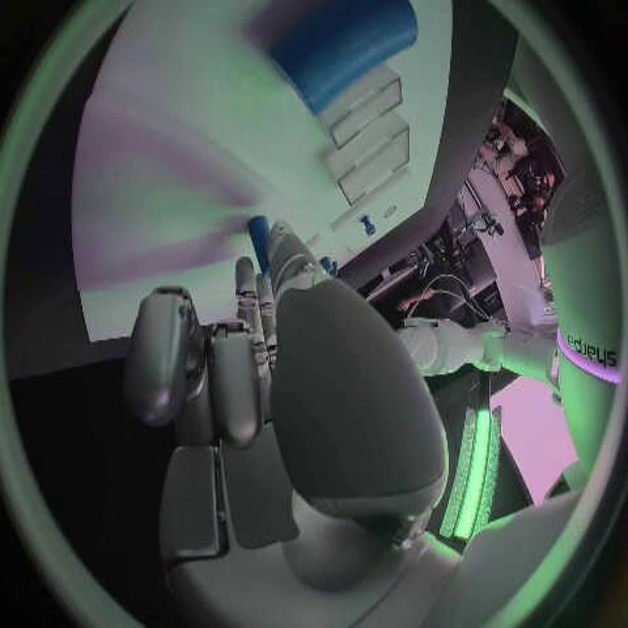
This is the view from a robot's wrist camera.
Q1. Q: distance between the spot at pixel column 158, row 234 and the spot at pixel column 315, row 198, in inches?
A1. 5.4 inches.

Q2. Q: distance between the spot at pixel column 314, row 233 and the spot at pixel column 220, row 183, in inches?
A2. 5.0 inches.

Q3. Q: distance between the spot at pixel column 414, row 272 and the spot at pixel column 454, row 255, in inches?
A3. 44.5 inches.

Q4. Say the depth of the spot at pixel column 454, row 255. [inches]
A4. 22.2 inches.

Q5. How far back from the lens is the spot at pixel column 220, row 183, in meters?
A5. 0.096 meters.

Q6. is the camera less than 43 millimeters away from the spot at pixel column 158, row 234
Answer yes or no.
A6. No.

